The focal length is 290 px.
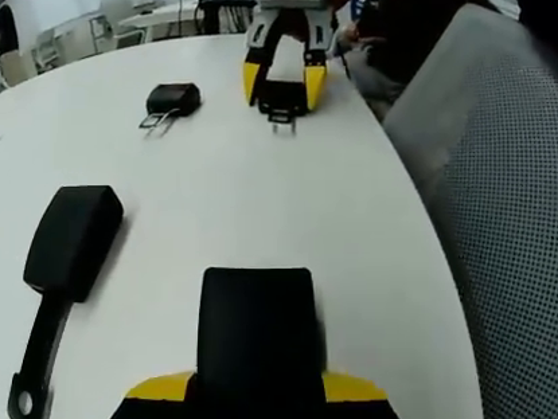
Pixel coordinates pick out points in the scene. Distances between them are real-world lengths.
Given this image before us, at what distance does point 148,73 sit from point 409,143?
39.6 centimetres

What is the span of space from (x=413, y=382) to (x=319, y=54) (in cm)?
29.7

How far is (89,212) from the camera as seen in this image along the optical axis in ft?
0.457

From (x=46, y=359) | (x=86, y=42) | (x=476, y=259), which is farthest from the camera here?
(x=86, y=42)

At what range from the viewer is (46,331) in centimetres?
10.6

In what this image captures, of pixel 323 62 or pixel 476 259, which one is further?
pixel 323 62

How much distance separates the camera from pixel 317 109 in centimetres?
29.5

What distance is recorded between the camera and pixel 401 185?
0.704 ft

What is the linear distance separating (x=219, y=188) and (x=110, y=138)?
0.147 meters

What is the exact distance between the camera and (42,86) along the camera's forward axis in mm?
443

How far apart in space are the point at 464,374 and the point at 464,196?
5.31 inches

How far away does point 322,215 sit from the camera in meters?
0.185

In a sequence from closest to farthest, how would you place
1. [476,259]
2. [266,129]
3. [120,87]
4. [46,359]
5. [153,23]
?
1. [46,359]
2. [476,259]
3. [266,129]
4. [120,87]
5. [153,23]

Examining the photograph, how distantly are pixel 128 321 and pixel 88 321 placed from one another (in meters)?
0.026

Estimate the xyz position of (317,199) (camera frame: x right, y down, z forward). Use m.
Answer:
(0.027, -0.007, 0.195)

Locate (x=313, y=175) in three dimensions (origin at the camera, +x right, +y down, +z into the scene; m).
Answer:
(0.027, -0.026, 0.214)

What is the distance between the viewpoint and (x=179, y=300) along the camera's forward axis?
0.136 metres

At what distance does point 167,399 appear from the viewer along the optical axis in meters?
0.070

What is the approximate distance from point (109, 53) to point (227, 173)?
0.666 m

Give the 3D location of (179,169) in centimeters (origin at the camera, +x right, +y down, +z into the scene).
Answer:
(-7.7, -3.2, 21.1)

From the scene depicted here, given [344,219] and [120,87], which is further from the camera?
[120,87]

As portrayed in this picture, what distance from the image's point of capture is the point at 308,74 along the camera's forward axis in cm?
27.4
